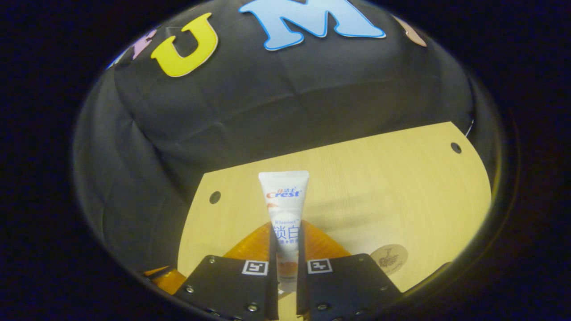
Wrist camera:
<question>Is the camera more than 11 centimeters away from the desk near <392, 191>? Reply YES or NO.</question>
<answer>YES</answer>
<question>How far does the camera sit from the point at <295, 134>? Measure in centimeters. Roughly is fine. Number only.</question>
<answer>44</answer>
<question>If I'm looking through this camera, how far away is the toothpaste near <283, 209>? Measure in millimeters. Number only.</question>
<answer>126</answer>
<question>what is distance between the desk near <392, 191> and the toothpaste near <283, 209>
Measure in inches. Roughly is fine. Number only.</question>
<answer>11</answer>
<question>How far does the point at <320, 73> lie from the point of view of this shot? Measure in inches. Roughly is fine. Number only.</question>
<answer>11</answer>
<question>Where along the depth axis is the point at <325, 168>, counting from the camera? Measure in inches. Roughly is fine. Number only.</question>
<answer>15</answer>
